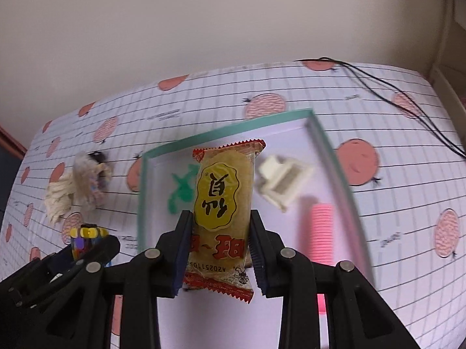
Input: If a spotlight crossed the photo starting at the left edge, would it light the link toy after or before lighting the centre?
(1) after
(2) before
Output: 2
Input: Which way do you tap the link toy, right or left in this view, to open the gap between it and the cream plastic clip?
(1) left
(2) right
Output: 1
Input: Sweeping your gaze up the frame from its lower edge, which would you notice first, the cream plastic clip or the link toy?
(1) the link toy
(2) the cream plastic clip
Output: 1
